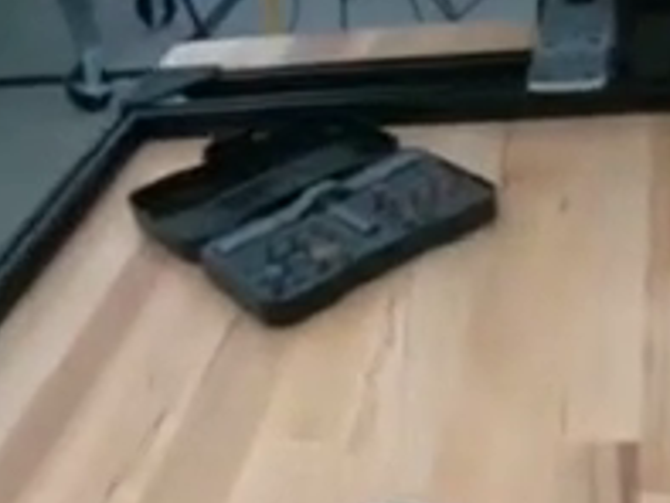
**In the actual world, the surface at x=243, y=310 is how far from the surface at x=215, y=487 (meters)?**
approx. 0.14 meters

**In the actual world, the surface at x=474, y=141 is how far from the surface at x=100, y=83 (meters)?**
approx. 2.50 meters

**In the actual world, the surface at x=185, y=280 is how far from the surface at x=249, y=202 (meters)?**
approx. 0.07 meters

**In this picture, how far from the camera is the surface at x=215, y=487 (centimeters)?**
approx. 49 centimeters

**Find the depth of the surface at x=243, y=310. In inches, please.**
approx. 24 inches

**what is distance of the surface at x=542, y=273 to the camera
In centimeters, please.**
approx. 59 centimeters

